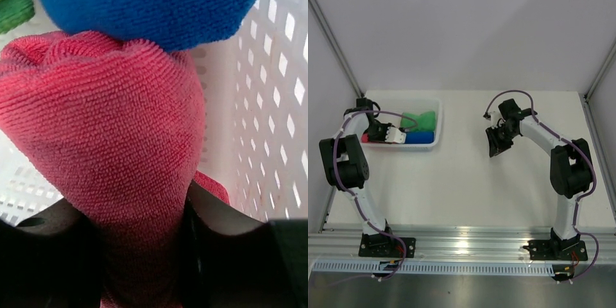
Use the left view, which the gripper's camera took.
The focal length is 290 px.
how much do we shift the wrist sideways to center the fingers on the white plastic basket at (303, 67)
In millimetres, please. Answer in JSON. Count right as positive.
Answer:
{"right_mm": 75}
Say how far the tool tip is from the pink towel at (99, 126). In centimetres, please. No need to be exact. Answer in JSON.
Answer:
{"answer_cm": 8}
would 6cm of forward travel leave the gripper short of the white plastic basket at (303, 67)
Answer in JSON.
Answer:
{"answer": false}
